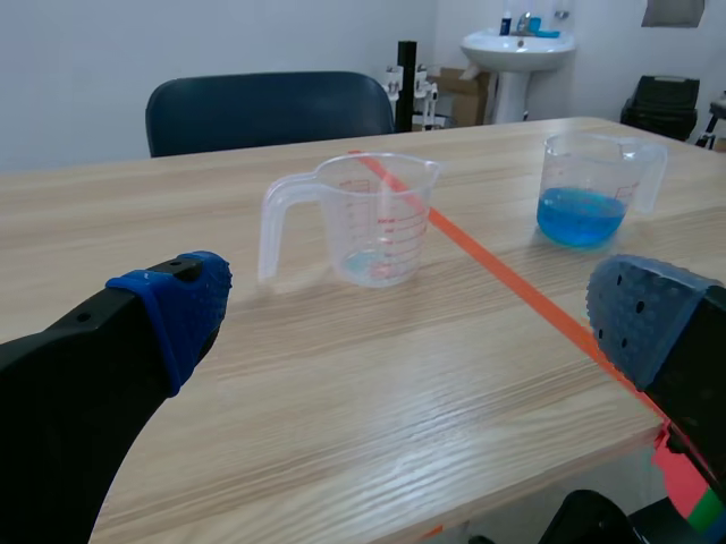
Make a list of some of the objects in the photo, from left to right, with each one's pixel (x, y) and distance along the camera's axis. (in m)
1. dark blue chair: [214, 113], 0.755 m
2. clear plastic measuring cup: [376, 205], 0.306 m
3. cardboard box: [469, 105], 2.541 m
4. soap bottle: [505, 28], 2.450 m
5. white pedestal sink: [514, 59], 2.195 m
6. metal faucet: [524, 22], 2.409 m
7. clear plastic measuring cup: [590, 183], 0.381 m

